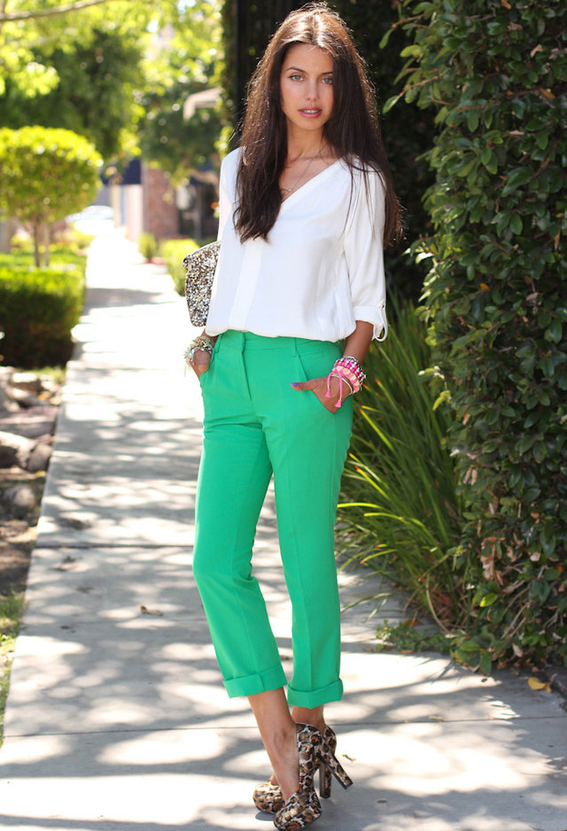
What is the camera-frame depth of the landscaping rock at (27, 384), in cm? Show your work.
Opposite edges: (11, 378), (43, 387)
Physical span parallel to the image plane ≈ 32.9 cm
Span in pixels = √((43 − 11)² + (387 − 378)²) = 33 px
Focal length ≈ 1070 px
Depth = focal length × physical span ÷ span in pixels = 1070 × 32.9 ÷ 33 = 1066.8 cm
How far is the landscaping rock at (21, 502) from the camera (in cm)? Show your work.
Opposite edges: (11, 487), (27, 514)
Physical span parallel to the image plane ≈ 19.2 cm
Span in pixels = √((27 − 11)² + (514 − 487)²) = 31 px
Depth = focal length × physical span ÷ span in pixels = 1070 × 19.2 ÷ 31 = 662.7 cm
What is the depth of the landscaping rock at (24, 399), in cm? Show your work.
Opposite edges: (9, 394), (40, 403)
Physical span parallel to the image plane ≈ 29.9 cm
Span in pixels = √((40 − 9)² + (403 − 394)²) = 32 px
Depth = focal length × physical span ÷ span in pixels = 1070 × 29.9 ÷ 32 = 999.8 cm
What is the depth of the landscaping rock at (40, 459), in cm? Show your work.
Opposite edges: (41, 442), (34, 472)
Physical span parallel to the image plane ≈ 21.6 cm
Span in pixels = √((41 − 34)² + (472 − 442)²) = 31 px
Depth = focal length × physical span ÷ span in pixels = 1070 × 21.6 ÷ 31 = 745.5 cm
